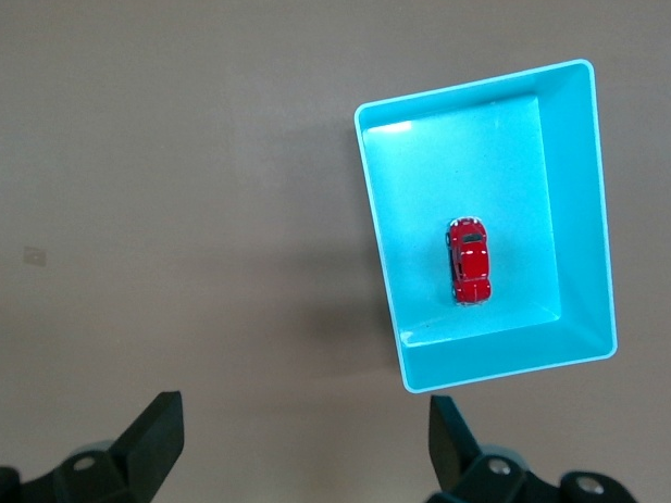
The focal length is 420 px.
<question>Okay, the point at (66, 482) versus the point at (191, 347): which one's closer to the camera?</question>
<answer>the point at (66, 482)</answer>
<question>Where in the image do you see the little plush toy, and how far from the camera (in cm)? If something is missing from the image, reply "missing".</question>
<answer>missing</answer>
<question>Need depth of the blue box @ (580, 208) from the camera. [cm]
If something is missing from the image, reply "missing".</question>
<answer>47.1cm</answer>
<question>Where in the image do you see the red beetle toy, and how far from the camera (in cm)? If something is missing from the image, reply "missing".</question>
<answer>(468, 261), 51.1cm</answer>
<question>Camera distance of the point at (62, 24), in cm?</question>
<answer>51.4cm</answer>
